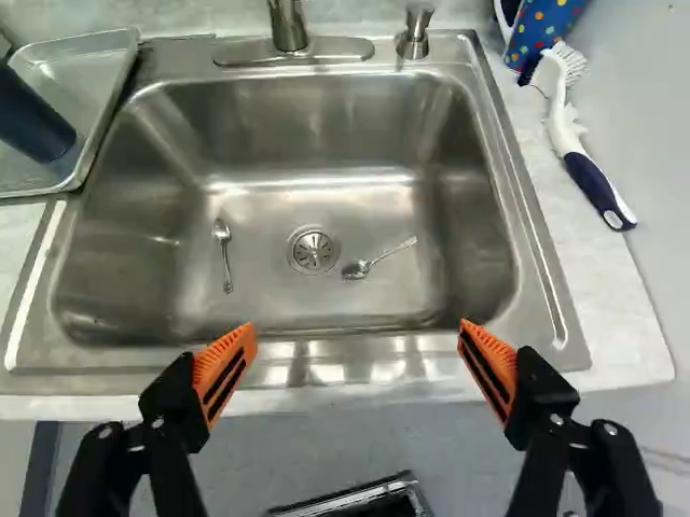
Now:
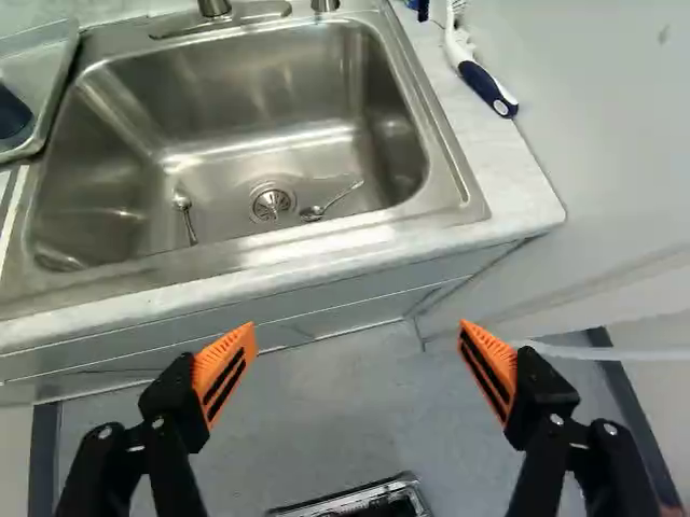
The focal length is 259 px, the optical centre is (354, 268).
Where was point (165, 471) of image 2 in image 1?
on the gripper
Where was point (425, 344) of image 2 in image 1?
hidden
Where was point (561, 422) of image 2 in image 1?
on the gripper
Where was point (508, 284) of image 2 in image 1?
hidden
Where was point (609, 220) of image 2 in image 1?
out of view
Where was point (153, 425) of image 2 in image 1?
on the gripper
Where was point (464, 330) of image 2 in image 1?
on the gripper
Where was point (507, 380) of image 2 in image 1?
on the gripper
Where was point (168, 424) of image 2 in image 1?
on the gripper
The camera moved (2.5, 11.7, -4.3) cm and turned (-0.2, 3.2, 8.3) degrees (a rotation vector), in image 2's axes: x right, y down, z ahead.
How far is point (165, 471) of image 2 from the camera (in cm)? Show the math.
Same point in image 1: it moves with the camera, so can't triangulate
Estimated depth ~ 8.7 cm
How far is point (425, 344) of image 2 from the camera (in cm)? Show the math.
Same point in image 1: hidden, so can't triangulate
Estimated depth ~ 106.8 cm
